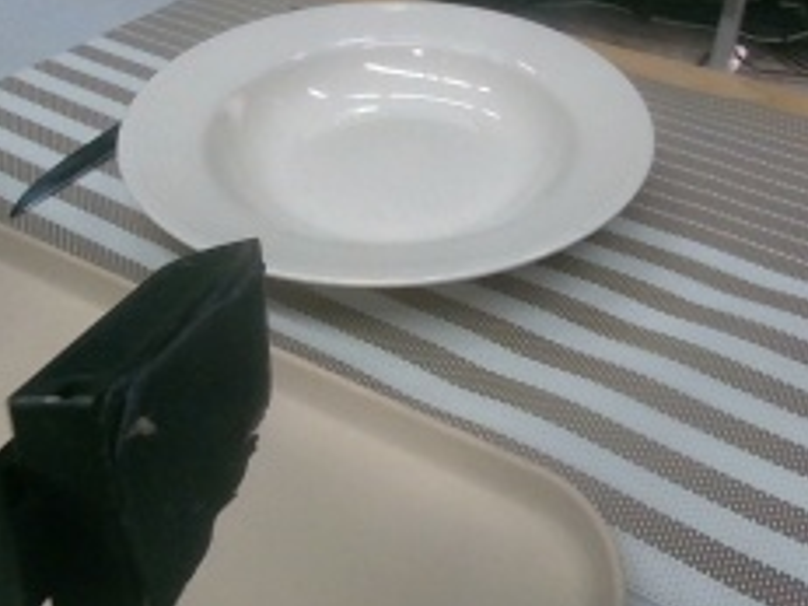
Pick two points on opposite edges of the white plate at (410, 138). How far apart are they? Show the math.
True size ~ 20.5 cm
Edges: (120, 145), (652, 145)
Apparent size = 652 - 120 = 532 px
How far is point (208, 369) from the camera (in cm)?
7.5
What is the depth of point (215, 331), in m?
0.076
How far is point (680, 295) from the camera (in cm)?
28.7
